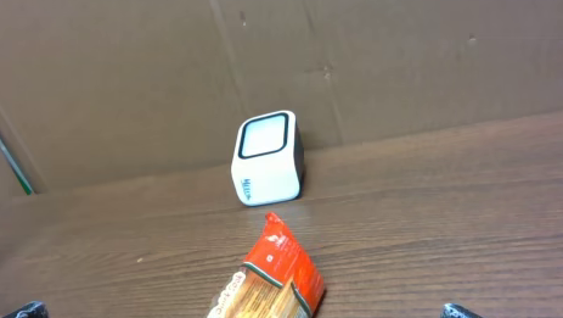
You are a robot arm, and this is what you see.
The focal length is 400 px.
Q: Is it point (85,76) or point (326,18) that's farther from the camera?
A: point (85,76)
Q: How far does point (195,151) sit from point (85,76)?
A: about 0.269 metres
Q: I want to know how far point (207,38) is from the camera.
A: about 0.642 metres
Q: What depth does the camera see point (336,149) at?
A: about 0.643 metres
Q: Estimate the distance between the camera and point (195,151).
A: about 0.757 metres
Q: What's the 3D distance point (326,18) to point (336,149)?
A: about 0.196 metres
